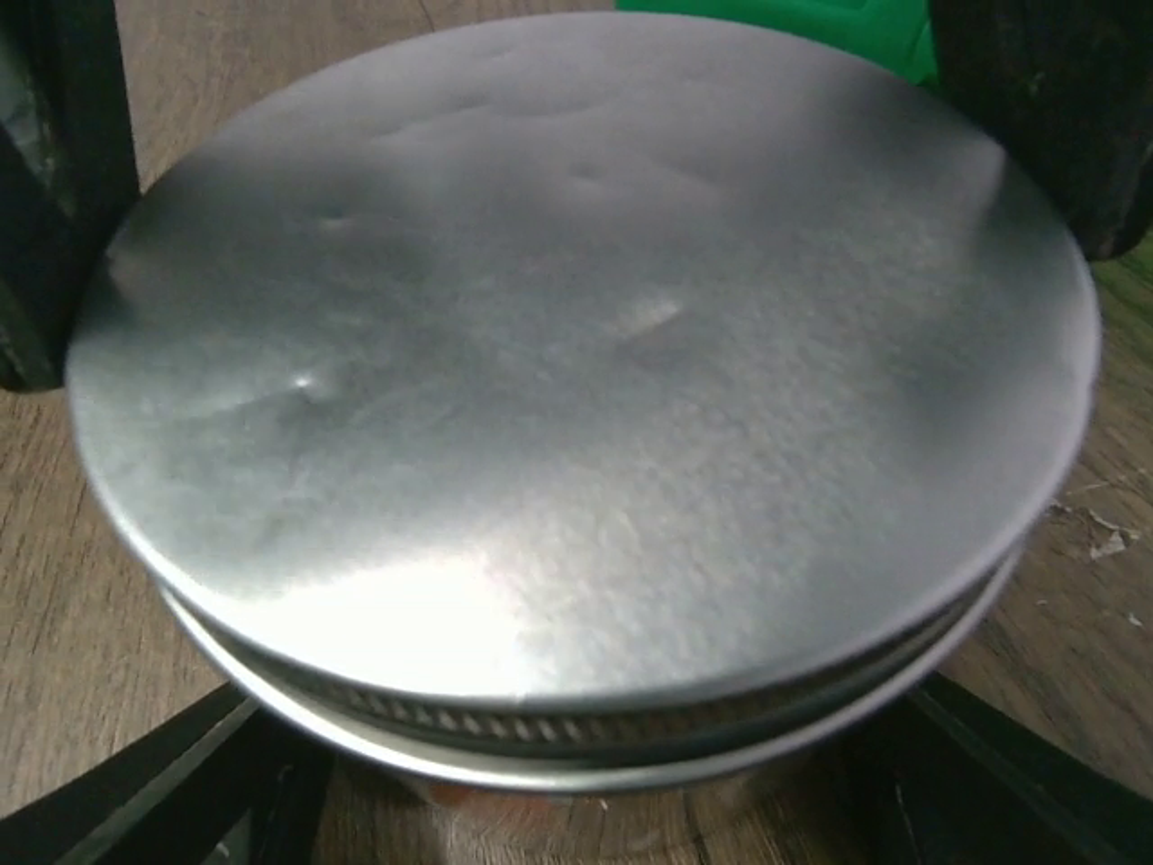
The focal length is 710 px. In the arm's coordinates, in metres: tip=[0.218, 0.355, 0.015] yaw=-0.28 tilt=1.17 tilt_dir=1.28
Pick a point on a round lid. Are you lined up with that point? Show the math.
Round lid: at (553, 361)
Going straight down, the gripper lands at: (584, 686)
Gap right in the picture ~ -0.004 m
Gap up in the picture ~ -0.002 m
Picture right, in the arm's axes = (cos(yaw), sin(yaw)) = (cos(-0.28), sin(-0.28)) = (0.961, -0.276)
Picture up, in the arm's axes = (-sin(yaw), cos(yaw)) = (0.276, 0.961)
Move = gap right * picture right + gap up * picture up = -0.004 * (0.961, -0.276) + (-0.002) * (0.276, 0.961) = (-0.004, -0.001) m
Target = tip + move = (0.218, 0.355) + (-0.004, -0.001) = (0.214, 0.354) m
Distance to move = sqrt((-0.004)**2 + (-0.001)**2) = 0.004 m
Lined up (within 0.02 m)? 0.004 < 0.02, so yes
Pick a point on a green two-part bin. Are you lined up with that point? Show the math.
Green two-part bin: at (883, 31)
Going straight down, the gripper lands at: (584, 686)
Gap right in the picture ~ 0.073 m
Gap up in the picture ~ 0.151 m
Picture right, in the arm's axes = (cos(yaw), sin(yaw)) = (cos(-0.28), sin(-0.28)) = (0.961, -0.276)
Picture up, in the arm's axes = (-sin(yaw), cos(yaw)) = (0.276, 0.961)
Move = gap right * picture right + gap up * picture up = 0.073 * (0.961, -0.276) + 0.151 * (0.276, 0.961) = (0.112, 0.125) m
Target = tip + move = (0.218, 0.355) + (0.112, 0.125) = (0.330, 0.480) m
Distance to move = sqrt(0.112**2 + 0.125**2) = 0.168 m
Lined up (within 0.02 m)? 0.168 >= 0.02, so no
